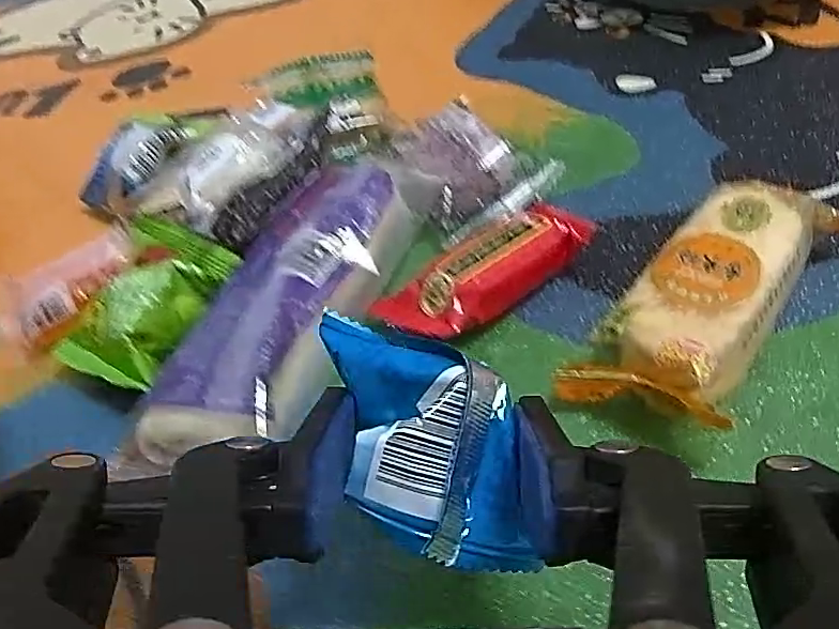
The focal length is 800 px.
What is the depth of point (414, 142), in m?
0.287
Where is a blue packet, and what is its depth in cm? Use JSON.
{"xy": [441, 444], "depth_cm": 12.7}
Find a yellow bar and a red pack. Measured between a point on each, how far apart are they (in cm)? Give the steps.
Yellow bar: pixel (714, 294), depth ≈ 20.4 cm
Red pack: pixel (484, 267), depth ≈ 23.6 cm
Offset in the image plane ≈ 6.0 cm
Depth offset = 23.6 - 20.4 = 3.2 cm
Straight-line distance = √(offset in the image plane² + depth offset²) = √(6.0² + 3.2²) = 6.8 cm
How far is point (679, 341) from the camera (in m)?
0.194
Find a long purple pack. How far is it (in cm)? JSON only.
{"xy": [280, 294], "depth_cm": 22.0}
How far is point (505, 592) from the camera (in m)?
0.170
